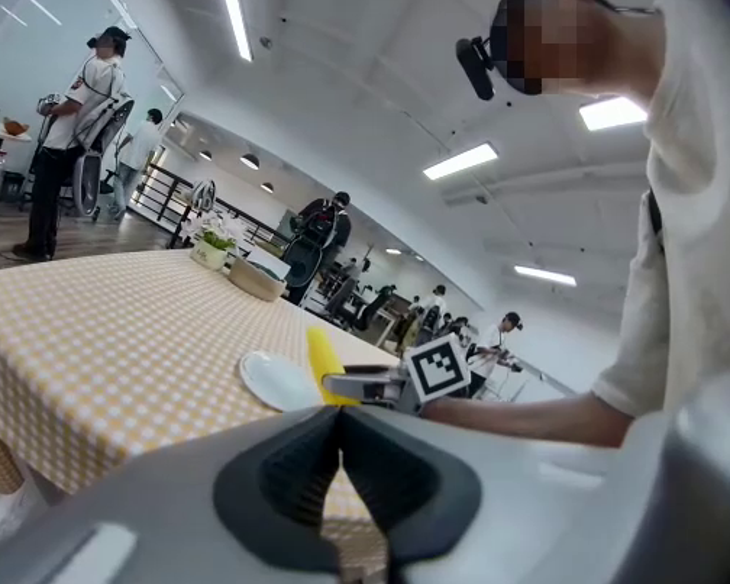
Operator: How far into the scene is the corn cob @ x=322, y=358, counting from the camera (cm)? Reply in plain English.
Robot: The estimated depth of the corn cob @ x=322, y=358 from the camera is 31.2 centimeters.
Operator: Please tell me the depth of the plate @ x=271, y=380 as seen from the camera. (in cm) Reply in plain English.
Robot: The plate @ x=271, y=380 appears at a camera distance of 32.4 centimeters.
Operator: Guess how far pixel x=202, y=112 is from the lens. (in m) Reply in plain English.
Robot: The depth of pixel x=202, y=112 is 2.520 meters.
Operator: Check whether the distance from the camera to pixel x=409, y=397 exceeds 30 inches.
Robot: No.
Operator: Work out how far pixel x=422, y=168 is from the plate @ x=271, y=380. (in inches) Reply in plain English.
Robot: Pixel x=422, y=168 and the plate @ x=271, y=380 are 180.4 inches apart.
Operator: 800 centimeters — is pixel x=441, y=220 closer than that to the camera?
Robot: Yes.
